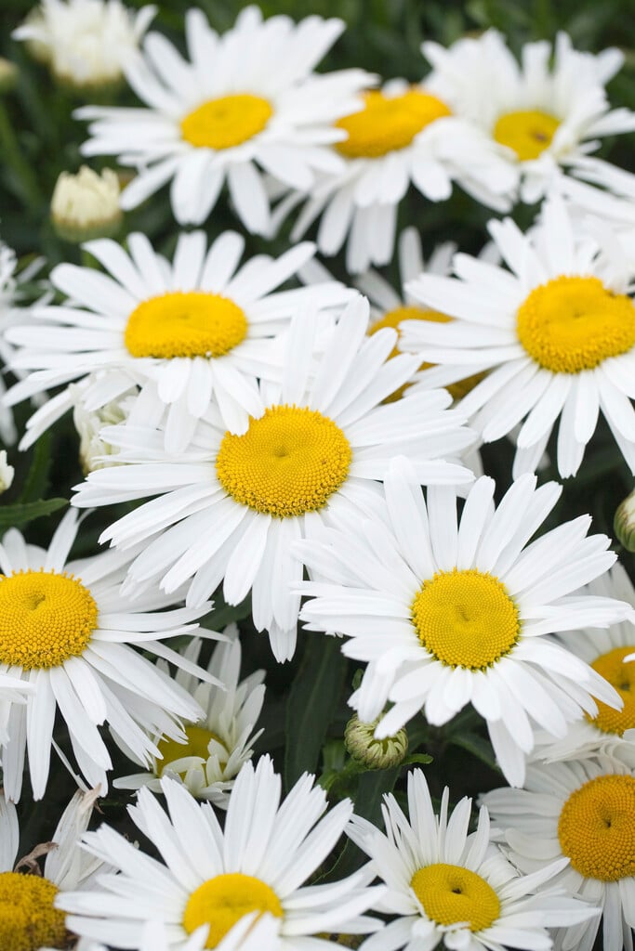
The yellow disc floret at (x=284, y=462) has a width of 2.5 cm.
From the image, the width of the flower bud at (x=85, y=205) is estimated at 1.8 cm.
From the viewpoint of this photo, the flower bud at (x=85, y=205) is 39.4 cm away.
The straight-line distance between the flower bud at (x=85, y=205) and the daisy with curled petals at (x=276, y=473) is 11.1 cm.
